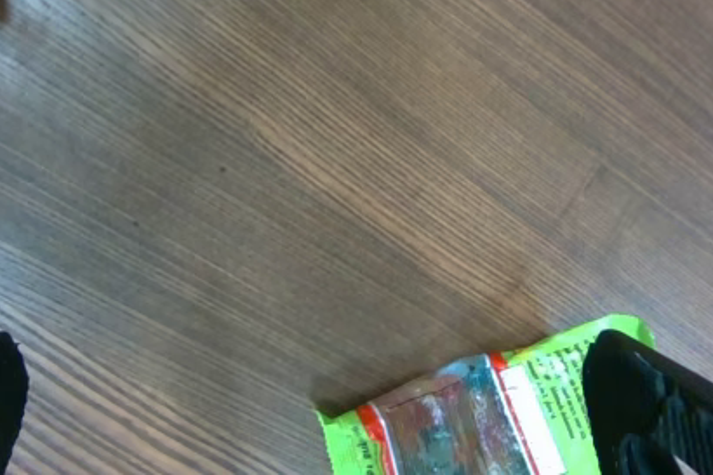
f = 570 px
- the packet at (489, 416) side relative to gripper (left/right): right
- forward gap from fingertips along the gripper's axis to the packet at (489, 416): 4.7 in
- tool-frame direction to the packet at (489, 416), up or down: down
